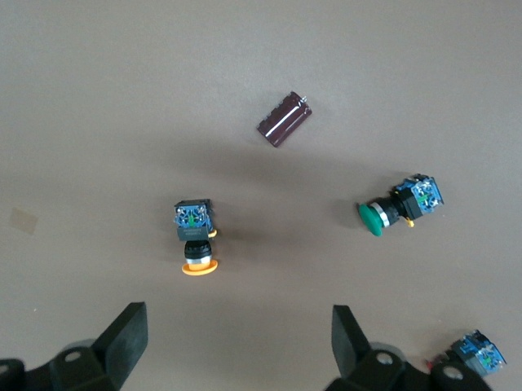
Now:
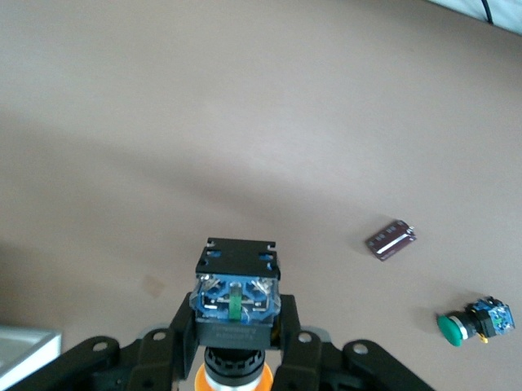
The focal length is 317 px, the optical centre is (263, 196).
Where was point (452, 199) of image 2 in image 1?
[355, 56]
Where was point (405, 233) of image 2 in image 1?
[297, 106]
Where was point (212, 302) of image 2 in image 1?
moved
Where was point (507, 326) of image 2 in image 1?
[435, 202]
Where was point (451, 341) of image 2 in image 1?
[373, 232]
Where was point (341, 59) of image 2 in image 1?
out of view
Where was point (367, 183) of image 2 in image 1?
[246, 52]
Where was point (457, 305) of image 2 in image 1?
[380, 191]
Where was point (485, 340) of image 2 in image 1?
[411, 223]
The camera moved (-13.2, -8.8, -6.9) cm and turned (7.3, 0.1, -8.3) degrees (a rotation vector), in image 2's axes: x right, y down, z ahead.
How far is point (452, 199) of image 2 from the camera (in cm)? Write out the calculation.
In image 1: (355, 56)
Lens distortion: small
With the camera's turn undone = (355, 56) rotated by (-7.3, -0.1, 8.3) degrees = (366, 116)
Parallax in x = 366 - 452 = -86 px
Pixels from centre = 366 - 263 = 103 px
Depth = (focal length × move right - pixels from centre × move ahead) / parallax = (317 × (-13.2) - 103 × (-6.9)) / (-86) = (-4184.4 - (-710.7)) / (-86) = -3473.7 / (-86) = 40.4 cm
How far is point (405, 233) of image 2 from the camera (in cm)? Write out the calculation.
In image 1: (297, 106)
Lens distortion: small
With the camera's turn undone = (297, 106) rotated by (-7.3, -0.1, 8.3) degrees = (305, 154)
Parallax in x = 305 - 405 = -100 px
Pixels from centre = 305 - 263 = 42 px
Depth = (focal length × move right - pixels from centre × move ahead) / parallax = (317 × (-13.2) - 42 × (-6.9)) / (-100) = (-4184.4 - (-289.8)) / (-100) = -3894.6 / (-100) = 38.9 cm
